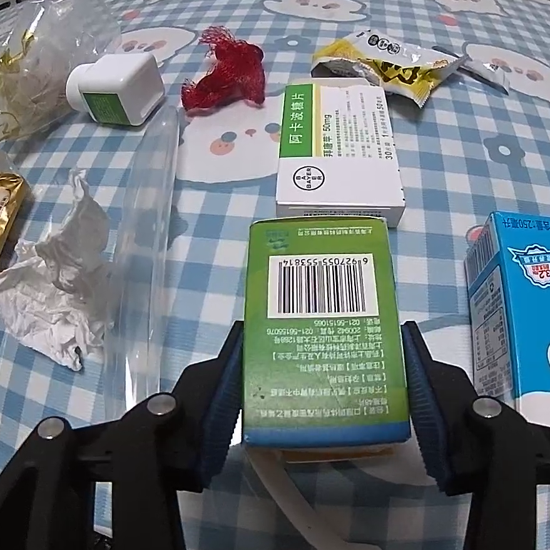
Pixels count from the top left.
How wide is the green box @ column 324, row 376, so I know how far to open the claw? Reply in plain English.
Measured across, the green box @ column 324, row 376 comes to 4.5 centimeters.
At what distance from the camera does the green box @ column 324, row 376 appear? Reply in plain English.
In camera coordinates, the green box @ column 324, row 376 has a depth of 10.2 centimeters.
